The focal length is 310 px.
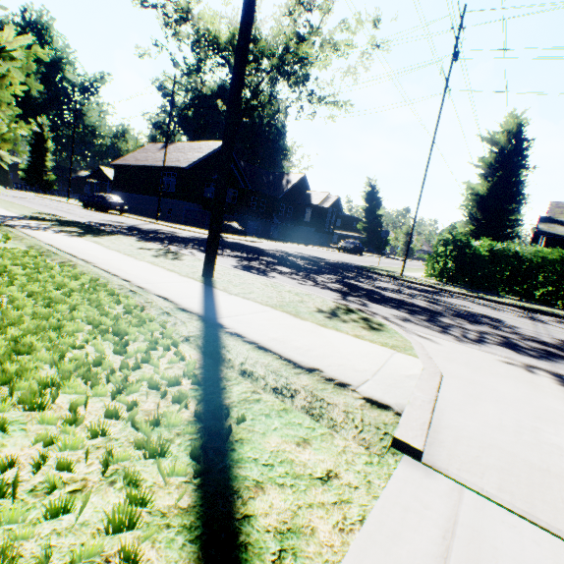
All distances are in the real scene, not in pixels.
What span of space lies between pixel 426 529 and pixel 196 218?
36441 millimetres

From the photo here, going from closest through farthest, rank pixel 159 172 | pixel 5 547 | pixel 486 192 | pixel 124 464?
pixel 5 547 → pixel 124 464 → pixel 486 192 → pixel 159 172

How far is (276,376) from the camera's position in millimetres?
2484

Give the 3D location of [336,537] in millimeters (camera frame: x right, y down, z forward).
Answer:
(222, 1054, 1341)

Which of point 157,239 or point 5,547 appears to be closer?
point 5,547

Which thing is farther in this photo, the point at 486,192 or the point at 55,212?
the point at 486,192

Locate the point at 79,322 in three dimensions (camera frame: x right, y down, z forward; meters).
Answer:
(-1.87, 0.37, 2.86)

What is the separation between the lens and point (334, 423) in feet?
6.93

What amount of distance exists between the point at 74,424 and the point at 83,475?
0.37 meters

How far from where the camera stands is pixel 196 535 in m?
1.23

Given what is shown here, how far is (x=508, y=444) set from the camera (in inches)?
89.1

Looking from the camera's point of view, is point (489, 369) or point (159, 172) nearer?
point (489, 369)

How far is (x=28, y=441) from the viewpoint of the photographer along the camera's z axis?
1.49 meters

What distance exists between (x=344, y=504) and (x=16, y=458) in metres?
1.47

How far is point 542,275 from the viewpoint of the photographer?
13932 millimetres

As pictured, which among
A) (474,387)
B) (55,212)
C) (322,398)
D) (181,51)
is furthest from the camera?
(181,51)

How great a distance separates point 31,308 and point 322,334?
9.93 feet

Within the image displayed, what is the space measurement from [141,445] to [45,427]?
508 mm

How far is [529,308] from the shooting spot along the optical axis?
11481 mm

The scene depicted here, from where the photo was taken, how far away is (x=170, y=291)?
4372 mm

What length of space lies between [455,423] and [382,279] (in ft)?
36.4

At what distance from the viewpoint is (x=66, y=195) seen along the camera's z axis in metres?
63.9

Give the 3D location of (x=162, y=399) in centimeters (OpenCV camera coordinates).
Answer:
(-77, 75, 203)
